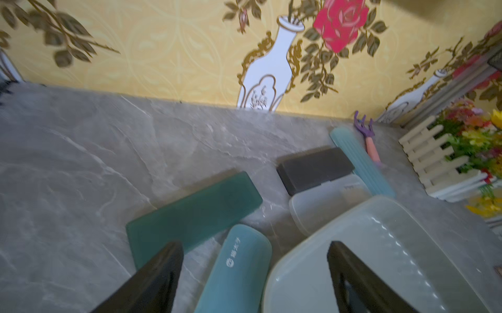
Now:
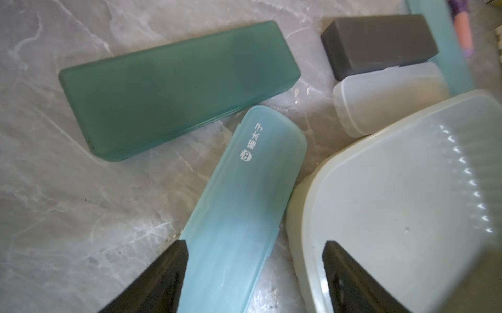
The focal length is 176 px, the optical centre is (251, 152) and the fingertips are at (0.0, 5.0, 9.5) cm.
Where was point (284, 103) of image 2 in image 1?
[256, 218]
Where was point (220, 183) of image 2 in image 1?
[212, 286]
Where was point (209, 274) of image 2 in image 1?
out of view
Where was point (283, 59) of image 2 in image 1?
[251, 193]
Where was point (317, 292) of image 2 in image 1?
out of view
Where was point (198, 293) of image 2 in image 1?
out of view
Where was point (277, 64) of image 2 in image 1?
[247, 197]
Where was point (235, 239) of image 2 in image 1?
out of view
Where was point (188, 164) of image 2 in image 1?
[191, 273]
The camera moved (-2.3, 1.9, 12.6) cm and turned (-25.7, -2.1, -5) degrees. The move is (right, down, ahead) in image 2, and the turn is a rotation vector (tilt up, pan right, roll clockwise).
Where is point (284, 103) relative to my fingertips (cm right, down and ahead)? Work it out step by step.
Same point in image 1: (256, 218)
Lens distortion: small, but non-square pixels can throw off triangulation
Depth ~ 20.5 cm
Right of the camera ~ 3.8 cm
Down from the camera ~ -5.3 cm
Offset = (right, down, depth) - fingertips = (3.8, -5.3, 20.5) - (0.0, 5.0, 9.5) = (3.8, -10.3, 11.0) cm
Would the fingertips close on that exact spot? no
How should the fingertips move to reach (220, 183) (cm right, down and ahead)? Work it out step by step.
Same point in image 1: (212, 286)
Lens distortion: small
With the camera's turn undone = (212, 286) rotated by (25.7, 2.1, 5) degrees = (219, 185)
Disparity in y = 185 - 183 = 2 px, too small to triangulate
Depth ~ 14.6 cm
Right of the camera ~ -2.7 cm
Down from the camera ~ 2.4 cm
Offset = (right, down, depth) - fingertips = (-2.7, 2.4, 14.6) - (0.0, 5.0, 9.5) = (-2.7, -2.6, 5.1) cm
Would the fingertips close on that exact spot? no
